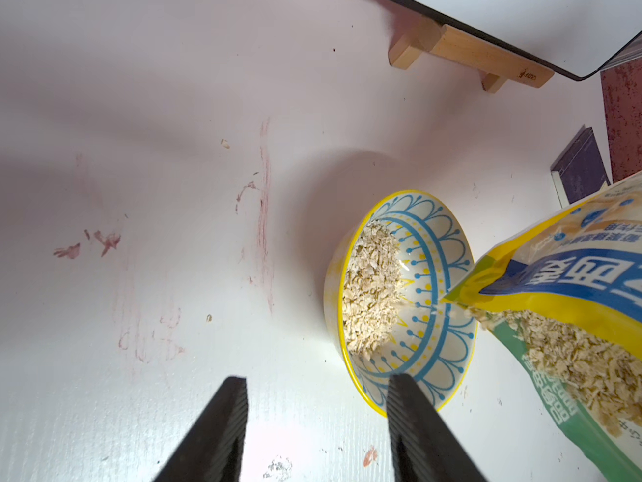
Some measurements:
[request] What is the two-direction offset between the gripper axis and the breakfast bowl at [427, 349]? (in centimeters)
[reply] The alignment correction needed for the breakfast bowl at [427, 349] in the end effector's frame is 7.2 cm right and 9.1 cm down.
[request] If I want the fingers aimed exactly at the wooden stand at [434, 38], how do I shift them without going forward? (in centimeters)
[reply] The move is 8.4 cm right and 7.9 cm up.
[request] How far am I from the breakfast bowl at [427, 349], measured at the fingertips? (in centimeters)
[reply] I'd put it at 14.8 cm.
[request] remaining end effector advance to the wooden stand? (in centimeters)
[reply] Approximately 20.2 cm.
